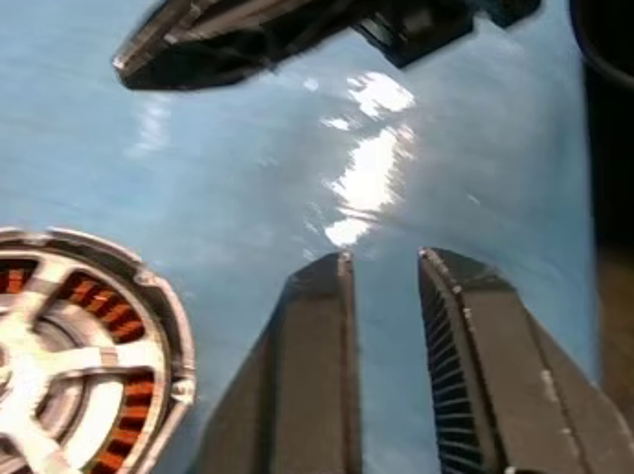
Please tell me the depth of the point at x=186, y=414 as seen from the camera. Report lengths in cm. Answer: Approximately 16.7cm.
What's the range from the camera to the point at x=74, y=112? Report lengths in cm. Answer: Approximately 29.9cm.
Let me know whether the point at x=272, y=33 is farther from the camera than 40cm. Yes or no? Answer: No.
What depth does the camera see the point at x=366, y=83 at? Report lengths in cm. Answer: Approximately 33.2cm.
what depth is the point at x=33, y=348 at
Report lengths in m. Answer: Approximately 0.171m.
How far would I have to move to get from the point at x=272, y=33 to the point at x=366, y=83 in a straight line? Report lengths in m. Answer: Approximately 0.159m.
